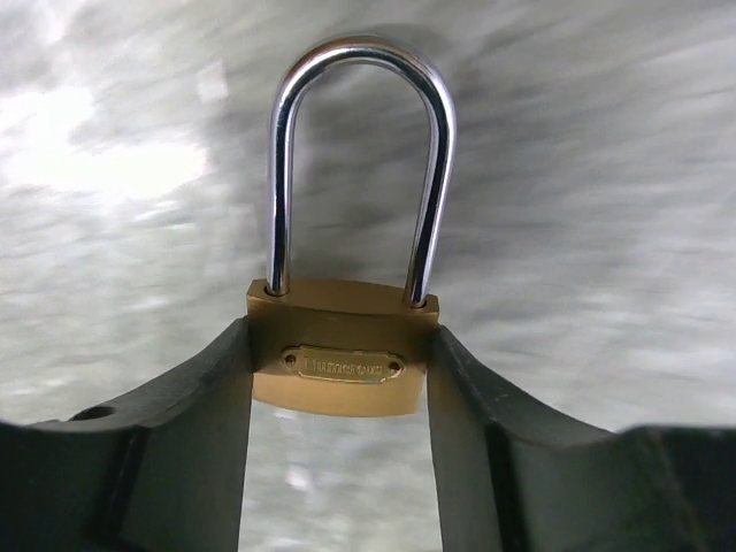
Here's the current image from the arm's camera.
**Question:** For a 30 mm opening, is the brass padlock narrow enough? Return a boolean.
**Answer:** False

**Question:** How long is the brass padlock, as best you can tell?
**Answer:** About 112 mm.

